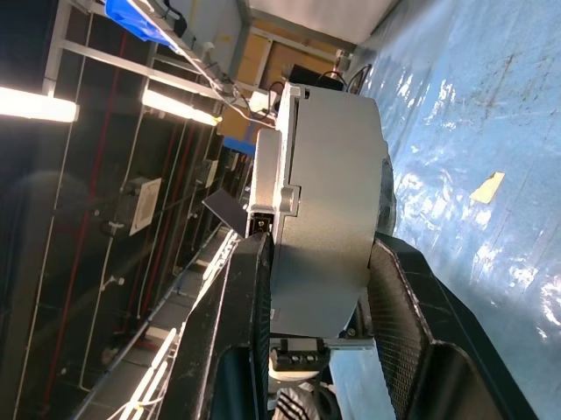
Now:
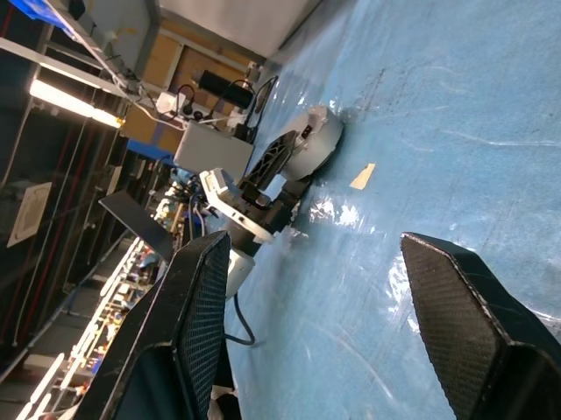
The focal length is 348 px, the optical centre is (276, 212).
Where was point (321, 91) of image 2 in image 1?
[427, 81]
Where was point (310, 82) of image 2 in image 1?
[412, 70]
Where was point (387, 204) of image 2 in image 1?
[524, 226]
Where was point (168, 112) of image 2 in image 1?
[261, 110]
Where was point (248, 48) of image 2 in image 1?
[337, 37]
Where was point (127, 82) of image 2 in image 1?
[223, 86]
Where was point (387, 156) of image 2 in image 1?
[521, 165]
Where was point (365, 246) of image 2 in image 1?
[497, 270]
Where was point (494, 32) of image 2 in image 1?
out of view
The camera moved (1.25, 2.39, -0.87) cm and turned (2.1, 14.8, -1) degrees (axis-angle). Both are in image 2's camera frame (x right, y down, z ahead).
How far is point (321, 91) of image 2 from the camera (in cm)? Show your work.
In image 1: (427, 81)
Lens distortion: small
With the camera's turn undone = (427, 81) rotated by (-2.1, -14.8, 1) degrees = (330, 106)
Shift in y = 106 - 91 = 15 px
Pixels from centre = 106 - 212 = -106 px
Depth = (focal length * move down - pixels from centre * move ahead) / shift = (348 * 2.39 - (-106) * (-0.87)) / 15 = (831.72 - 92.22) / 15 = 739.5 / 15 = 49.3 cm
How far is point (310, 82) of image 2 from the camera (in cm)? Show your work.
In image 1: (412, 70)
Lens distortion: small
With the camera's turn undone = (412, 70) rotated by (-2.1, -14.8, 1) degrees = (317, 95)
Shift in y = 95 - 82 = 13 px
Pixels from centre = 95 - 212 = -117 px
Depth = (focal length * move down - pixels from centre * move ahead) / shift = (348 * 2.39 - (-117) * (-0.87)) / 13 = (831.72 - 101.79) / 13 = 729.93 / 13 = 56.1 cm
